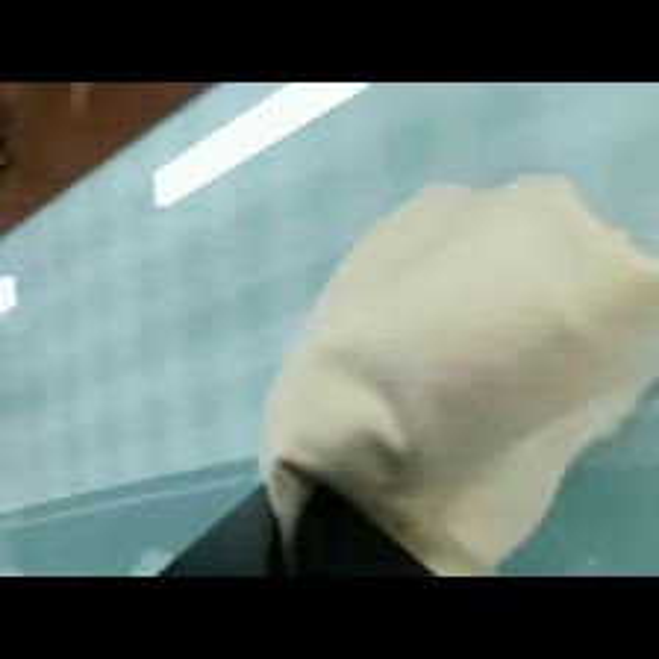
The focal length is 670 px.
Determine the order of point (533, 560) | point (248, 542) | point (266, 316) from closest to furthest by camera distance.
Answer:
point (248, 542), point (533, 560), point (266, 316)

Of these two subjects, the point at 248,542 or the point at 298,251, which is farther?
the point at 298,251

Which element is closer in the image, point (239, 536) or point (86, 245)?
point (239, 536)

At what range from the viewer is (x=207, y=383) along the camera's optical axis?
2.061 feet

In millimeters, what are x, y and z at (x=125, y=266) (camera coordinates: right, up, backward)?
(-169, 105, -707)

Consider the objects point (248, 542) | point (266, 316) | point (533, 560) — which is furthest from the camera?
point (266, 316)

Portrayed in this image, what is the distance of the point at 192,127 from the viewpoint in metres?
0.635

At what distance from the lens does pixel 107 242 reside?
2.380 feet

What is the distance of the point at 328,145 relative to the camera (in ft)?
1.763

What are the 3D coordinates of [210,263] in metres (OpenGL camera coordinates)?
(-0.070, 0.096, -0.628)

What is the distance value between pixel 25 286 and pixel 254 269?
14.93 inches

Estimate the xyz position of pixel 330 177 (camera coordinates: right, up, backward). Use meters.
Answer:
(0.036, 0.150, -0.537)

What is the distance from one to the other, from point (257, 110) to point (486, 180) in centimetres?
22.6

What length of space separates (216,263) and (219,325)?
58 mm

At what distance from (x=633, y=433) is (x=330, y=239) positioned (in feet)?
0.860

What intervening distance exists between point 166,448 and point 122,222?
0.242 metres

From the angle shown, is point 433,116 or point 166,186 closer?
point 433,116

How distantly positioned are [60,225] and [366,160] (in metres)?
0.417

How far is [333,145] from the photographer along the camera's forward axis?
21.00 inches

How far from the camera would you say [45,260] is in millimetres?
801

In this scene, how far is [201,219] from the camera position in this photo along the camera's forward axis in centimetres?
63.3

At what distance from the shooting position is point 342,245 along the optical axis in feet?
1.741

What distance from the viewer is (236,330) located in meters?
0.605
